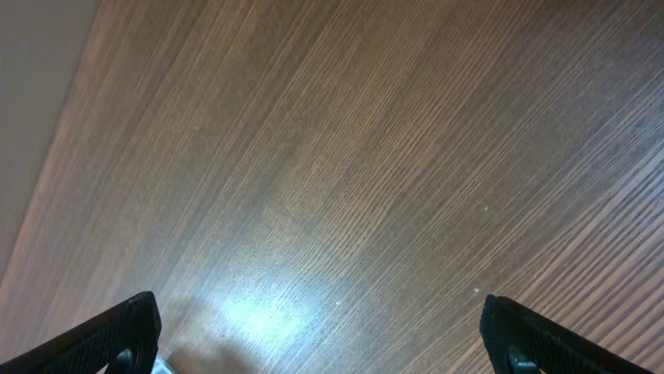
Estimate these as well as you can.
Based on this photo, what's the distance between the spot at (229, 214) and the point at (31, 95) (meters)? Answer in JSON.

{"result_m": 0.316}

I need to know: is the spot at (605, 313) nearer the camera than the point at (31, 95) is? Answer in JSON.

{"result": true}

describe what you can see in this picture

a close view of a brown wood-grain surface with a bright bluish reflection near the bottom, a plain grey area at the upper left, and two black gripper fingers at the bottom corners.

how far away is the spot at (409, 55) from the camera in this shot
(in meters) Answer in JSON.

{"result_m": 0.271}

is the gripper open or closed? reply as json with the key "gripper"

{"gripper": "open"}

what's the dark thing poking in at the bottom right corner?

a black gripper finger

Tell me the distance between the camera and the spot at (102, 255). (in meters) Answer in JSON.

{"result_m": 0.404}

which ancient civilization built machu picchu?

the inca built machu picchu in the 15th century.

